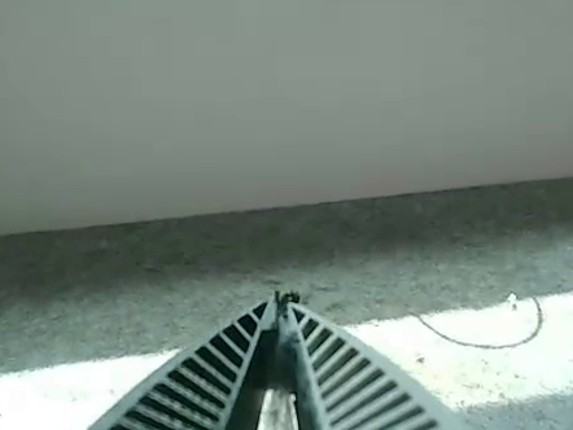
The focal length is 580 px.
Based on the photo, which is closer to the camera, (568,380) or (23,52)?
(568,380)

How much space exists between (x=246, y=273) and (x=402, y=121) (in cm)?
20.3

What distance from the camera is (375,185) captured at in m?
0.560

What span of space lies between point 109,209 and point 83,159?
0.051 m

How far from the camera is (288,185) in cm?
54.2

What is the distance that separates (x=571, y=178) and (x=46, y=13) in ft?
1.655

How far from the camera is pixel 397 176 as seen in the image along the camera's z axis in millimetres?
560

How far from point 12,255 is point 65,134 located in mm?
109

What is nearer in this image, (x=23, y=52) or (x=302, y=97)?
(x=23, y=52)

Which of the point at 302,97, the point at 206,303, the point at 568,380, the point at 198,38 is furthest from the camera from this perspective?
the point at 302,97

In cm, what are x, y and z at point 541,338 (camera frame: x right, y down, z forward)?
(17.1, 8.3, 39.0)

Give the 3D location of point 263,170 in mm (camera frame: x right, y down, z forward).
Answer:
(-20, -40, 529)

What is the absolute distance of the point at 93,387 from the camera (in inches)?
14.10

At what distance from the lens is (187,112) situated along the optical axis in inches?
19.23

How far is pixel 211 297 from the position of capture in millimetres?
434

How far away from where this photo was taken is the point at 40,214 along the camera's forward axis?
20.05 inches

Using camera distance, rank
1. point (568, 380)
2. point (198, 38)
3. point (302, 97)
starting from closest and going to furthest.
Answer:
point (568, 380) → point (198, 38) → point (302, 97)

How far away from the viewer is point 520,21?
504 mm

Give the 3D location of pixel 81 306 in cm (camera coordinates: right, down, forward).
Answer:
(-14.8, 6.6, 42.7)

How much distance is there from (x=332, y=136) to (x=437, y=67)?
0.108 metres

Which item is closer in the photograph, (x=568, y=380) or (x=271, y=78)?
(x=568, y=380)

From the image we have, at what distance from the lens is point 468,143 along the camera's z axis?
0.556 meters

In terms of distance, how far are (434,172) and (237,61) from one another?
221mm
